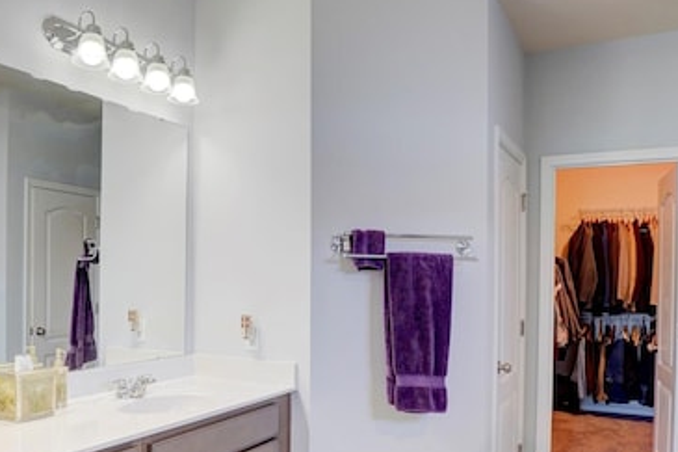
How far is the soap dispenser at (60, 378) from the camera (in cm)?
211.9
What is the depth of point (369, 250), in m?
2.539
